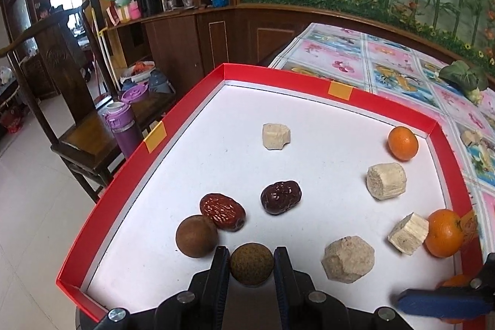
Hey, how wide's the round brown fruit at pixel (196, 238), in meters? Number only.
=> 0.023
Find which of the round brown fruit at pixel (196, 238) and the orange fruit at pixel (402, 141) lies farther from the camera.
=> orange fruit
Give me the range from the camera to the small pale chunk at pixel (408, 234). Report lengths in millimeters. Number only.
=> 117
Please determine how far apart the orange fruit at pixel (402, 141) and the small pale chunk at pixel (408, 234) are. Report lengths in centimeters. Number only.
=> 9.7
